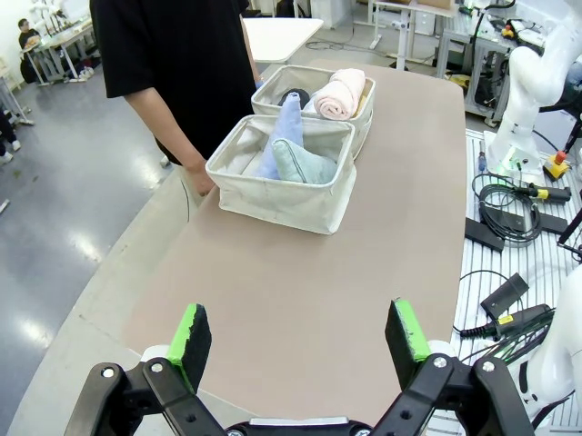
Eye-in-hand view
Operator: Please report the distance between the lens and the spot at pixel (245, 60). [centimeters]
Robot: About 86.1 centimeters from the camera.
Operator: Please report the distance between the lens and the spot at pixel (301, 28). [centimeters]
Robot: About 147.1 centimeters from the camera.
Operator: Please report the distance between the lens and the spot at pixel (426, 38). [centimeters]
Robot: About 360.4 centimeters from the camera.
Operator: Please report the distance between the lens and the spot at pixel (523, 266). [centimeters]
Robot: About 73.2 centimeters from the camera.
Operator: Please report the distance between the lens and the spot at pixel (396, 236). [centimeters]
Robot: About 66.7 centimeters from the camera.
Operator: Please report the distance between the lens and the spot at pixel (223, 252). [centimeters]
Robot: About 67.9 centimeters from the camera.
